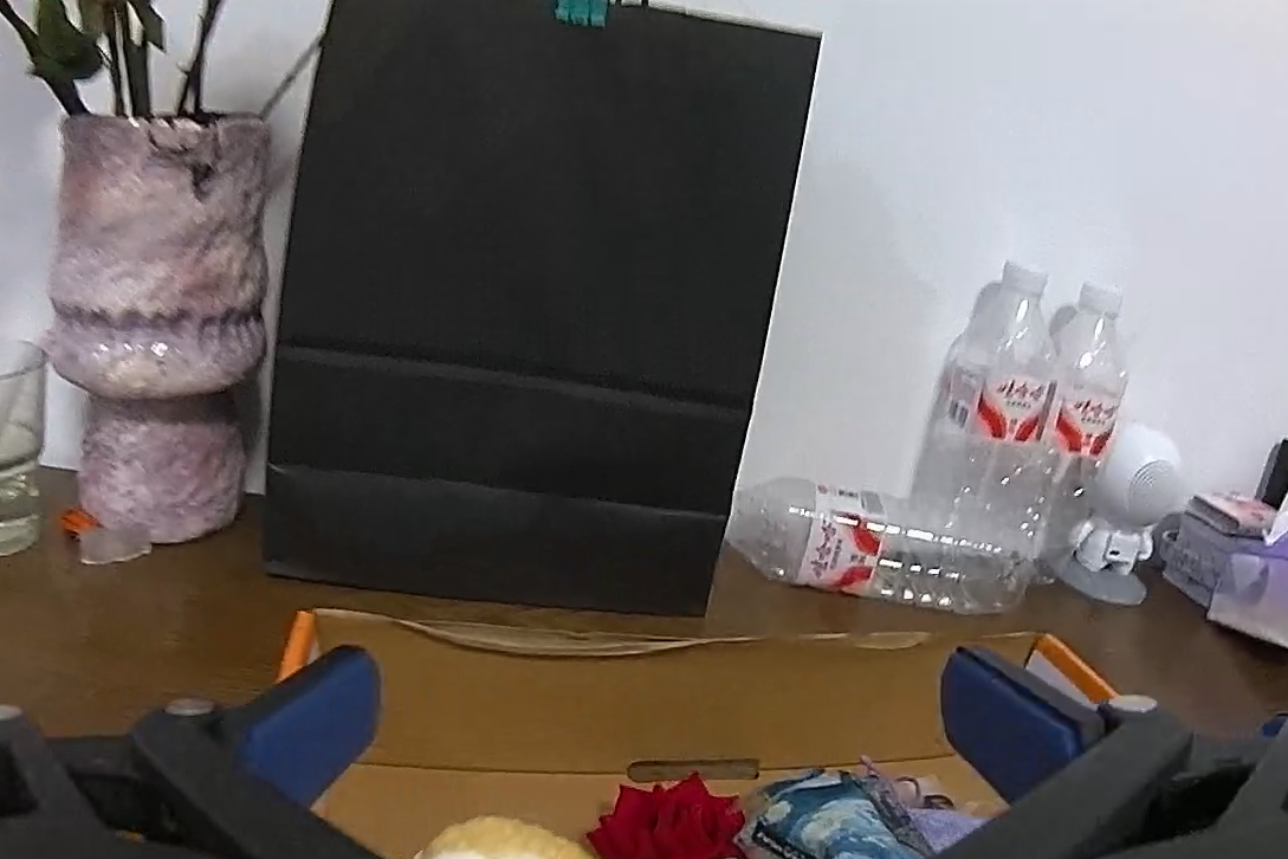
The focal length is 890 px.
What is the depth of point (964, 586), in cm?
56.6
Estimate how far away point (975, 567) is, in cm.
56.3
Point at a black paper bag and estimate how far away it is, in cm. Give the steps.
Location: (541, 218)
Edge pixels: (287, 263), (765, 336)
Size in the image = sqrt((765 - 287)^2 + (336 - 263)^2) = 484 px
True size ≈ 25.4 cm
Distance = focal length * true size / size in the image = 890 * 25.4 / 484 = 46.7 cm
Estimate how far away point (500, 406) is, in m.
0.462
